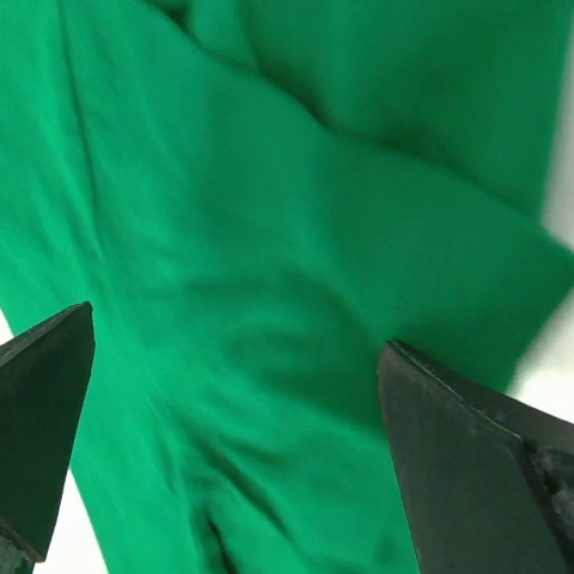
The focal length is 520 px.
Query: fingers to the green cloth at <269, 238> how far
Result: 1.4in.
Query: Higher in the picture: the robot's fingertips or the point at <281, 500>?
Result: The robot's fingertips.
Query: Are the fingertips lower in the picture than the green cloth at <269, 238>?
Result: Yes.
